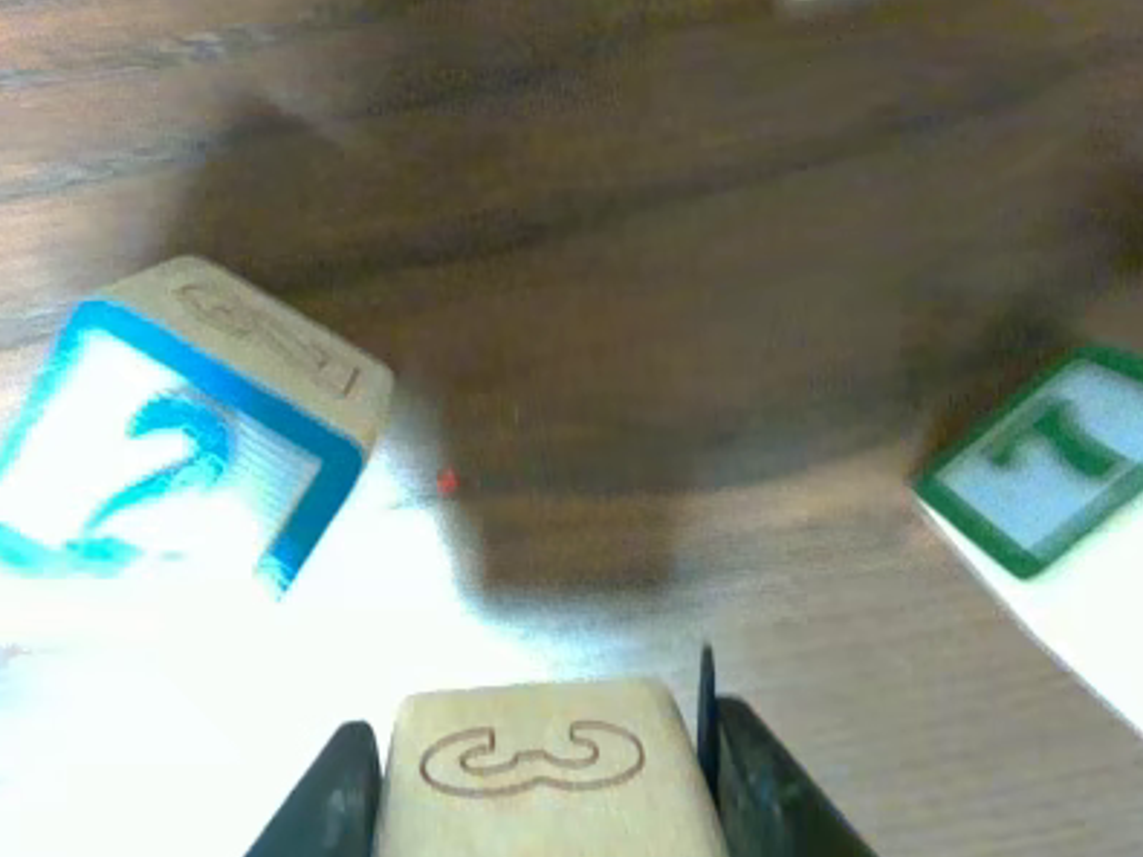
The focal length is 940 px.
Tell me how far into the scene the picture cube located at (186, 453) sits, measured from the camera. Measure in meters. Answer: 0.088 m
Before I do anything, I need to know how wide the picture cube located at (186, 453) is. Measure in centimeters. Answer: 2.9 cm
